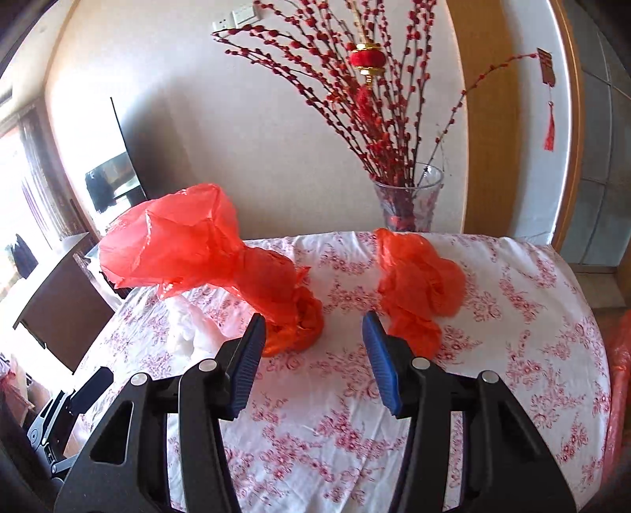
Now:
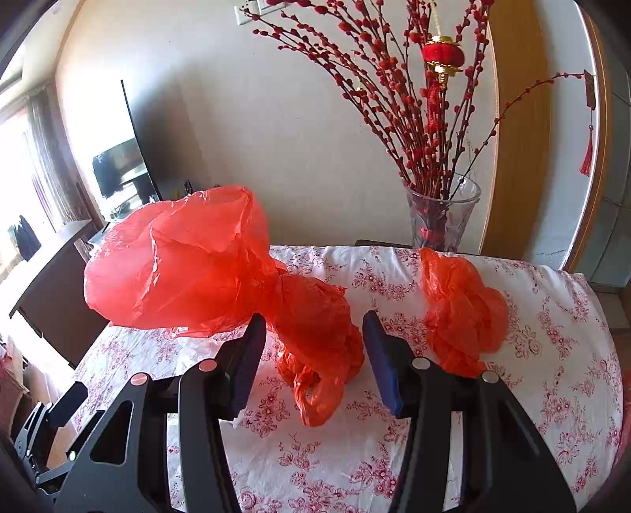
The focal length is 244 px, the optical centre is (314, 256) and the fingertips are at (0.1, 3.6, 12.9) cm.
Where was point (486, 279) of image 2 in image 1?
[441, 252]
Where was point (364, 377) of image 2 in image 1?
[327, 341]
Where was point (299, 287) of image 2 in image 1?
[257, 257]
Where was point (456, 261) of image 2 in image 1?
[409, 237]
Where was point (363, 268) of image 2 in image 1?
[327, 251]
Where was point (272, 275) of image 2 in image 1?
[238, 249]
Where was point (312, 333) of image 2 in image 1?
[270, 294]
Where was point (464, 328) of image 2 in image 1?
[417, 294]
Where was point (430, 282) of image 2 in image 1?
[385, 257]
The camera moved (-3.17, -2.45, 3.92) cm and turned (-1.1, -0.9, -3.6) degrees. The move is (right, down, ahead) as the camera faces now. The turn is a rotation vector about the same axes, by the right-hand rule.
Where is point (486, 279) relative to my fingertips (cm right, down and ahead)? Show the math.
Match in image 1: (441, 252)
Lens distortion: too large to triangulate
Depth by eye ≈ 21.0 cm
Right of the camera ≈ 18.1 cm
Down from the camera ≈ 2.4 cm
From the fingertips = (right, down, depth) - fingertips = (18.1, 2.4, 21.0) - (0.1, 3.6, 12.9) = (18.0, -1.2, 8.1) cm
Would the fingertips close on that exact spot? no
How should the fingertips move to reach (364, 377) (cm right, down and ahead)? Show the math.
Match in image 1: (327, 341)
Lens distortion: too large to triangulate
Depth by eye ≈ 18.2 cm
Right of the camera ≈ 4.1 cm
Down from the camera ≈ 10.0 cm
From the fingertips = (right, down, depth) - fingertips = (4.1, 10.0, 18.2) - (0.1, 3.6, 12.9) = (4.0, 6.4, 5.3) cm
Would the fingertips close on that exact spot? no
